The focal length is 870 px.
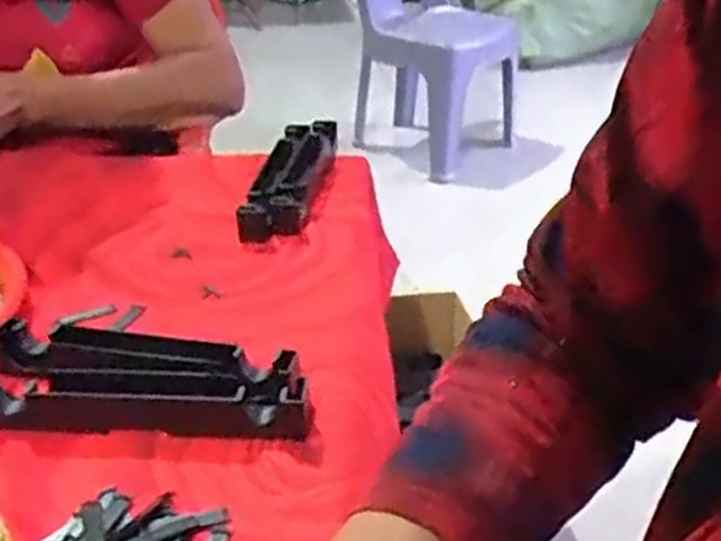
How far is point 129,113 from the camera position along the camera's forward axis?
3.351 feet

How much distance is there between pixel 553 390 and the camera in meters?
0.34

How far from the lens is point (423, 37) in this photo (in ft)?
8.89

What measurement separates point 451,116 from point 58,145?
63.23 inches

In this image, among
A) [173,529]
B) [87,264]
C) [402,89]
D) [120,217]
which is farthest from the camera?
[402,89]

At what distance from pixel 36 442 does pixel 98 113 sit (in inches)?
23.33

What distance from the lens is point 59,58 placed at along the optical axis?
3.580ft

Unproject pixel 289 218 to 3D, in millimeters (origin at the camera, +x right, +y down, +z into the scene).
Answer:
(-61, -44, 743)

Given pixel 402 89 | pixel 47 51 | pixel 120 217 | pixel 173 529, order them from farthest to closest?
pixel 402 89 > pixel 47 51 > pixel 120 217 > pixel 173 529

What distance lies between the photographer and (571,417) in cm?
34.6

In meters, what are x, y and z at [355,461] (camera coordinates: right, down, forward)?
(-0.003, 0.106, 0.484)

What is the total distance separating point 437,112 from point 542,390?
2.07 metres

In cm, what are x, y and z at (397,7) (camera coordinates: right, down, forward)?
(11.1, -79.2, 265.9)

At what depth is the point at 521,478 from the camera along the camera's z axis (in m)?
0.33

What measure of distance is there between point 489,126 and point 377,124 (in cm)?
40.7

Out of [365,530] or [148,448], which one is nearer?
[365,530]

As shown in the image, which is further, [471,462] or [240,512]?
[240,512]

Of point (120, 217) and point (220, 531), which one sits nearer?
point (220, 531)

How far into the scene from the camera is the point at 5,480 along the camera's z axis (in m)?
0.47

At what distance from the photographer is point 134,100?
104.1 centimetres

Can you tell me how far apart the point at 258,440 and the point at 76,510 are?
10.5 cm

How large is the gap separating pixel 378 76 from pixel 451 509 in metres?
2.46

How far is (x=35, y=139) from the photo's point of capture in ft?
2.98
